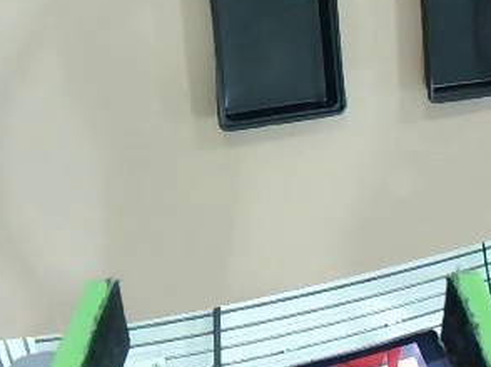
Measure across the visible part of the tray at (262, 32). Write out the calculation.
Physical size ≈ 13.2 cm
Endpoints: (214, 37), (338, 25)
Size in pixels = √((338 - 214)² + (37 - 25)²) = 125 px
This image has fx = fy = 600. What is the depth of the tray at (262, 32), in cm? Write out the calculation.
Depth = focal length · physical size / size in pixels = 600 · 13.2 / 125 = 63.4 cm
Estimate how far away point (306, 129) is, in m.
0.667
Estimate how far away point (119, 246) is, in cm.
62.8
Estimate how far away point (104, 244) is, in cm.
62.4
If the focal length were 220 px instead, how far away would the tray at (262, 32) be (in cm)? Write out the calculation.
Depth = focal length · physical size / size in pixels = 220 · 13.2 / 125 = 23.2 cm
